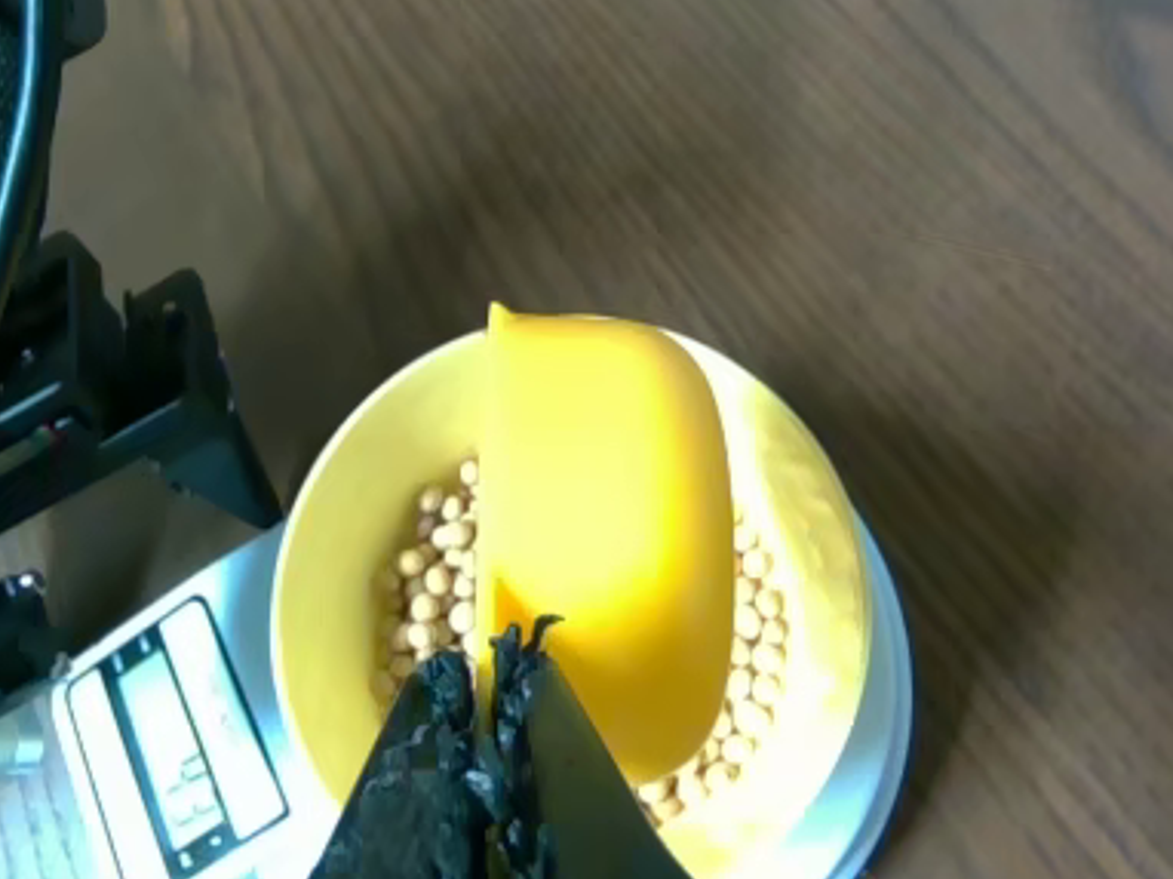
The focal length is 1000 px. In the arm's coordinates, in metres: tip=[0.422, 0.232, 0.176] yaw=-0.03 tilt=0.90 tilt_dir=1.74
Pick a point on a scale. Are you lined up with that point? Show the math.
Scale: at (204, 806)
Spot straight below the gripper: (625, 825)
Error right in the image ≈ -0.110 m
Error up in the image ≈ 0.004 m
Image right, in the arm's axes = (cos(yaw), sin(yaw)) = (cos(-0.03), sin(-0.03)) = (1.000, -0.030)
Image up, in the arm's axes = (-sin(yaw), cos(yaw)) = (0.030, 1.000)
Move = error right * image right + error up * image up = -0.110 * (1.000, -0.030) + 0.004 * (0.030, 1.000) = (-0.110, 0.007) m
New position = tip + move = (0.422, 0.232) + (-0.110, 0.007) = (0.312, 0.239) m
Length of the move = sqrt((-0.110)^2 + 0.007^2) = 0.110 m
Lined up (within 0.02 m)? 0.110 >= 0.02, so no
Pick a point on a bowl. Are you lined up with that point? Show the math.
Bowl: at (394, 450)
Spot straight below the gripper: (625, 825)
Error right in the image ≈ -0.041 m
Error up in the image ≈ 0.078 m
Image right, in the arm's axes = (cos(yaw), sin(yaw)) = (cos(-0.03), sin(-0.03)) = (1.000, -0.030)
Image up, in the arm's axes = (-sin(yaw), cos(yaw)) = (0.030, 1.000)
Move = error right * image right + error up * image up = -0.041 * (1.000, -0.030) + 0.078 * (0.030, 1.000) = (-0.039, 0.079) m
New position = tip + move = (0.422, 0.232) + (-0.039, 0.079) = (0.383, 0.311) m
Length of the move = sqrt((-0.039)^2 + 0.079^2) = 0.088 m
Lined up (within 0.02 m)? 0.088 >= 0.02, so no
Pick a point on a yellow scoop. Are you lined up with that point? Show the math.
Yellow scoop: at (606, 496)
Spot straight below the gripper: (625, 825)
Error right in the image ≈ 0.016 m
Error up in the image ≈ 0.026 m
Image right, in the arm's axes = (cos(yaw), sin(yaw)) = (cos(-0.03), sin(-0.03)) = (1.000, -0.030)
Image up, in the arm's axes = (-sin(yaw), cos(yaw)) = (0.030, 1.000)
Move = error right * image right + error up * image up = 0.016 * (1.000, -0.030) + 0.026 * (0.030, 1.000) = (0.017, 0.026) m
New position = tip + move = (0.422, 0.232) + (0.017, 0.026) = (0.439, 0.258) m
Length of the move = sqrt(0.017^2 + 0.026^2) = 0.031 m
Lined up (within 0.02 m)? 0.031 >= 0.02, so no
